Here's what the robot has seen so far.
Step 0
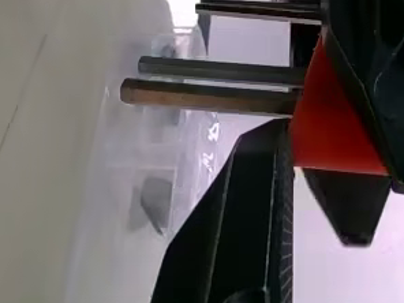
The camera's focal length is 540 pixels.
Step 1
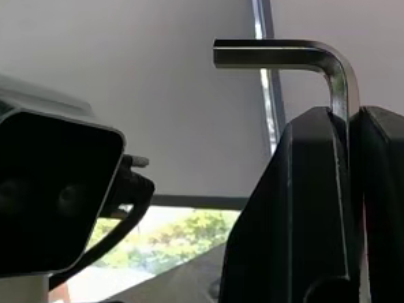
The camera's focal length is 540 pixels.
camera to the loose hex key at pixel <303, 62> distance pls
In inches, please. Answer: 4.0 inches or so.
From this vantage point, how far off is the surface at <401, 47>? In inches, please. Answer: The depth is 24.6 inches.
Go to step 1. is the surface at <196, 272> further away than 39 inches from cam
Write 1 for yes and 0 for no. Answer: 0
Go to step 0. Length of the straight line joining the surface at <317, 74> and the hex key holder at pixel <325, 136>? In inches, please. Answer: They're about 0.5 inches apart.
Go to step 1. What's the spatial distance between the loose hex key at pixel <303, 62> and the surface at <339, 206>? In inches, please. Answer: ~1.7 inches
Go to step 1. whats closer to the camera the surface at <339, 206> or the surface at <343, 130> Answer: That's the surface at <339, 206>.
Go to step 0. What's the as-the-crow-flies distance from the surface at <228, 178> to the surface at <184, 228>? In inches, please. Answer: Looks like 0.4 inches.
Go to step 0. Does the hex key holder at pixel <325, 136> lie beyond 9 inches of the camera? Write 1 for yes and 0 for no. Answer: 0
